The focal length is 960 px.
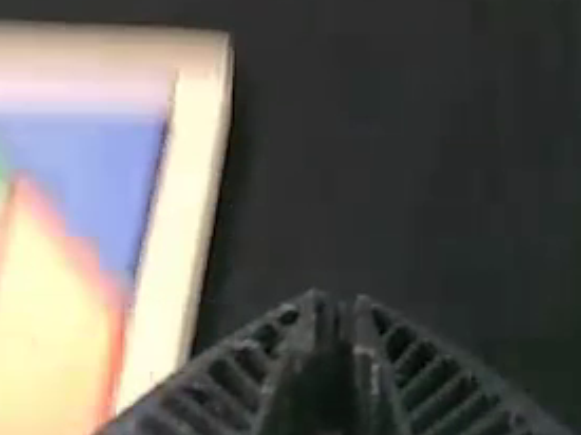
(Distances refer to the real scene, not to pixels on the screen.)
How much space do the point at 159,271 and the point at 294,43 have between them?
0.190ft

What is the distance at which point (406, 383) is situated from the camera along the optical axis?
108 mm

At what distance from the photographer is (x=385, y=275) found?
7.05 inches

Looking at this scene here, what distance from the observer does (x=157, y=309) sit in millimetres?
174

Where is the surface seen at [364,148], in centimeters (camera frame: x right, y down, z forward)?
(1.5, -1.4, 19.0)

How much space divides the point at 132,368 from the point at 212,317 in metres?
0.02

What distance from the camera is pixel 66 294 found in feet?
0.60

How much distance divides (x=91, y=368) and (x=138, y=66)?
0.206 feet

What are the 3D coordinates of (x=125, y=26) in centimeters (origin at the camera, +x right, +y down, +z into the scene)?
(-3.5, -4.1, 20.6)

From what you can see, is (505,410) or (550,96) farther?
(550,96)

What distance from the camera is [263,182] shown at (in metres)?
0.19

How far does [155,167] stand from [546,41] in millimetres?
85

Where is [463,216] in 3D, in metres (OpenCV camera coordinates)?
(0.033, 0.000, 0.182)

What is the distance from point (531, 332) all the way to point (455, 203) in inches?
1.13

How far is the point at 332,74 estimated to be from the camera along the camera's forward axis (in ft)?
0.65

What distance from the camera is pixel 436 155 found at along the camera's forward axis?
188 millimetres

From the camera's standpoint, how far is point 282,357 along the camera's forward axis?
0.11m

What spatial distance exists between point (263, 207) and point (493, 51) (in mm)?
59

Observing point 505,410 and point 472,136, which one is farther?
point 472,136

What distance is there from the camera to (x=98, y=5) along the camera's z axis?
0.21 m
